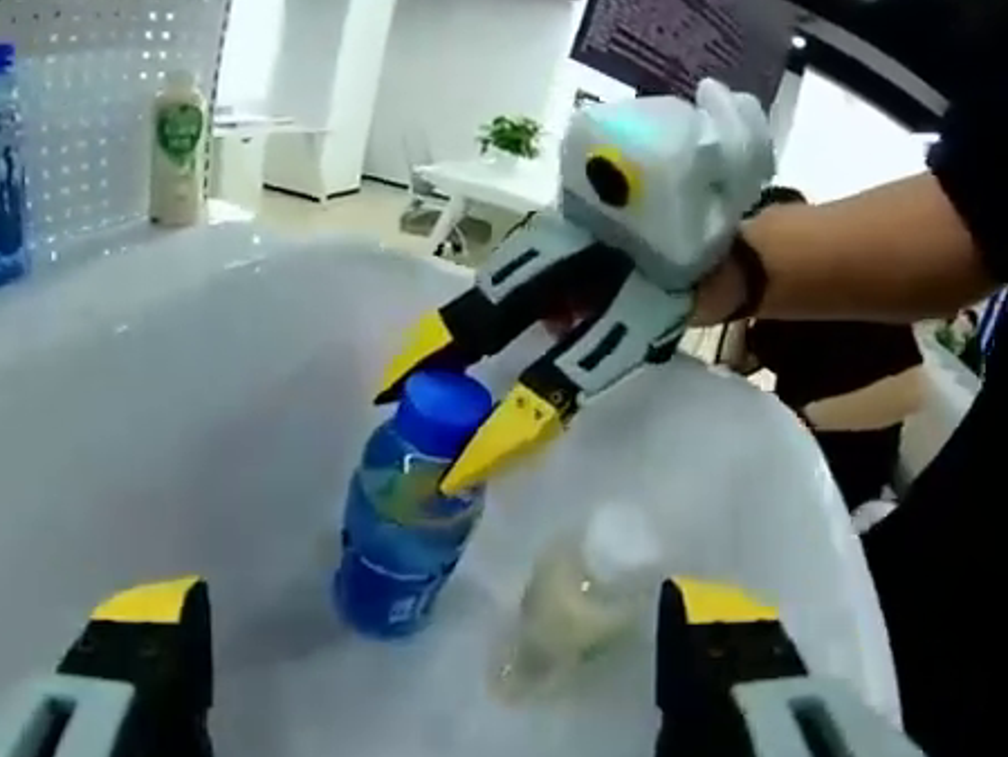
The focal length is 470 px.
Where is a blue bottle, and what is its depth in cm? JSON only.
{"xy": [407, 533], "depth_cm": 21.1}
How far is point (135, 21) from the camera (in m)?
0.337
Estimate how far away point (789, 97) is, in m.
2.909
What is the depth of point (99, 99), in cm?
35.5
